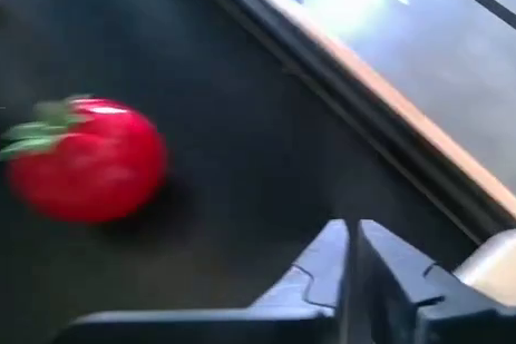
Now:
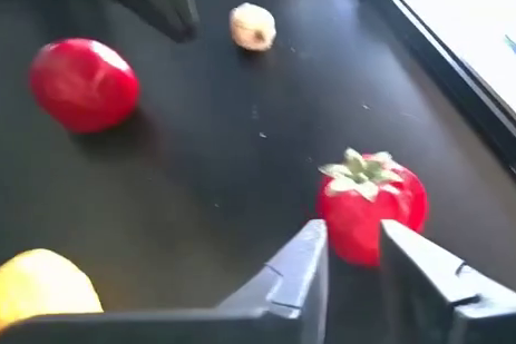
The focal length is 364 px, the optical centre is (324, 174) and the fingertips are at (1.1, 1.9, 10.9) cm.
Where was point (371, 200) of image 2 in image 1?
[53, 152]
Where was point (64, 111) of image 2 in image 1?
out of view
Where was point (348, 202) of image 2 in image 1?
[29, 161]
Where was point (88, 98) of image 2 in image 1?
out of view
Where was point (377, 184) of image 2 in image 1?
[65, 131]
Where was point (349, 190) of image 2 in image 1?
[24, 149]
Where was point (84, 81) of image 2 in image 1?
out of view
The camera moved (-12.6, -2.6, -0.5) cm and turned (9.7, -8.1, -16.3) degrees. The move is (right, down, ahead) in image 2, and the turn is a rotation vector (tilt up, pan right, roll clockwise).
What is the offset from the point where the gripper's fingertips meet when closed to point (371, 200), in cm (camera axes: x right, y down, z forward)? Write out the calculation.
In image 1: (53, 152)
Lens distortion: small
Without the rotation = (53, 152) rotated by (-9.7, 8.1, 16.3) degrees = (135, 151)
Parallax in x = 135 − 371 = -236 px
Pixels from centre = 135 − 324 = -189 px
Depth = (focal length × move right − pixels from centre × move ahead) / parallax = (364 × (-12.6) − (-189) × (-0.5)) / (-236) = (-4586.4 − 94.5) / (-236) = -4680.9 / (-236) = 19.8 cm
Right of the camera = (x − centre x) × depth / focal length = (371 − 324) × 19.8 / 364 = 2.6 cm
Down from the camera = (y − centre y) × depth / focal length = (200 − 174) × 19.8 / 364 = 1.4 cm
From the fingertips = (right, down, depth) − fingertips = (2.6, 1.4, 19.8) − (1.1, 1.9, 10.9) = (1.5, -0.5, 8.9) cm
Between the fingers? no
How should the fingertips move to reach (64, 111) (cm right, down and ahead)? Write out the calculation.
In image 1: out of view, so can't triangulate
Depth by eye ≈ 26.1 cm
Right of the camera ≈ -19.0 cm
Down from the camera ≈ -4.6 cm
From the fingertips = (right, down, depth) − fingertips = (-19.0, -4.6, 26.1) − (1.1, 1.9, 10.9) = (-20.1, -6.5, 15.2) cm
Between the fingers? no
